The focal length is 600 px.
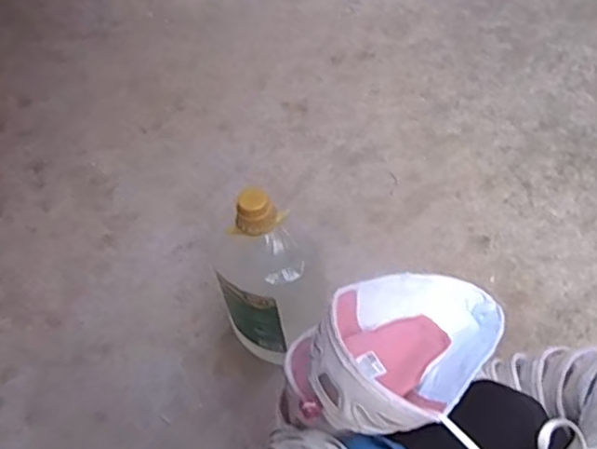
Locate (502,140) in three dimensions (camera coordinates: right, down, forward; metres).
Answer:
(0.440, -0.182, 1.300)

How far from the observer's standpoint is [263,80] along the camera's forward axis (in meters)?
1.487

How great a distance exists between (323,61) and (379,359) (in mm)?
1034

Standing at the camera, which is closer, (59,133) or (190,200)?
(190,200)

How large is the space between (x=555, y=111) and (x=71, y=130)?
1.116m

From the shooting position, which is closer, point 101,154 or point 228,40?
point 101,154

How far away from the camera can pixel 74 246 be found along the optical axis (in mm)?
1229

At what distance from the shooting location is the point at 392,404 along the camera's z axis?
0.539 meters

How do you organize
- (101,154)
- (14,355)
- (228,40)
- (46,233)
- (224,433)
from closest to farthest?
1. (224,433)
2. (14,355)
3. (46,233)
4. (101,154)
5. (228,40)

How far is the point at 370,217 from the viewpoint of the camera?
119.8cm

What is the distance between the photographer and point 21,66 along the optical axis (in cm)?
157.9

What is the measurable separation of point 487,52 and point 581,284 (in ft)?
2.212

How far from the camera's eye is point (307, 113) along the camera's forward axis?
1.411 meters

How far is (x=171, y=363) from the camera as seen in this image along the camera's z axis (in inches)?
41.07

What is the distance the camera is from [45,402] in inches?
40.14

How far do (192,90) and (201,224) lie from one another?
1.446ft

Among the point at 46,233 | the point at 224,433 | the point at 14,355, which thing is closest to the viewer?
the point at 224,433

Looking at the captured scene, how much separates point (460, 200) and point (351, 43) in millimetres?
571

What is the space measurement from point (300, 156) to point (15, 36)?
36.59 inches

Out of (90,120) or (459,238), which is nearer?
(459,238)

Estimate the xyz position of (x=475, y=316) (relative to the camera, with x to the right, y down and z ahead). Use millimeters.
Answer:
(201, 104, 683)

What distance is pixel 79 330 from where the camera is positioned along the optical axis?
1.112m

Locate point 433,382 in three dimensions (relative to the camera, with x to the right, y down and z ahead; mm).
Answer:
(134, 157, 599)
